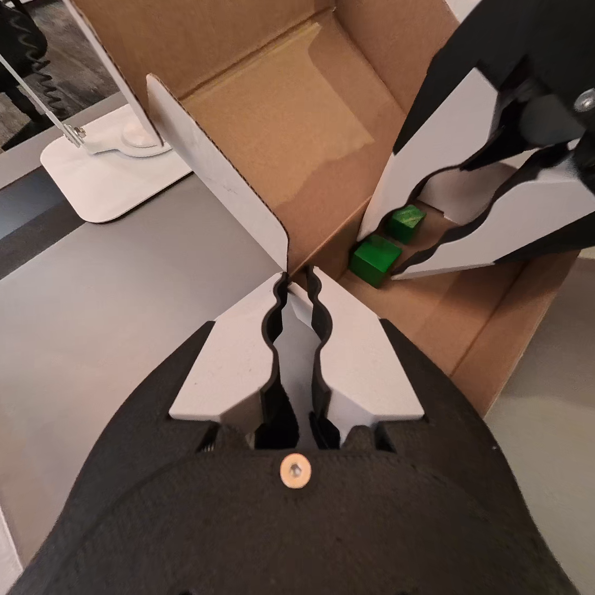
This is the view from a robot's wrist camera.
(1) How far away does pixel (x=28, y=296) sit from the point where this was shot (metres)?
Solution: That's 0.208 metres.
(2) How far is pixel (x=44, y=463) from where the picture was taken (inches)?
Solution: I'd estimate 6.1 inches.
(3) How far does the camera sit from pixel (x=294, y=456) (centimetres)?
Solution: Estimated at 5.2 centimetres.
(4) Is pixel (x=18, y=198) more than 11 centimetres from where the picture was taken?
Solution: Yes
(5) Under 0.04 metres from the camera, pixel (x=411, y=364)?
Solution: No
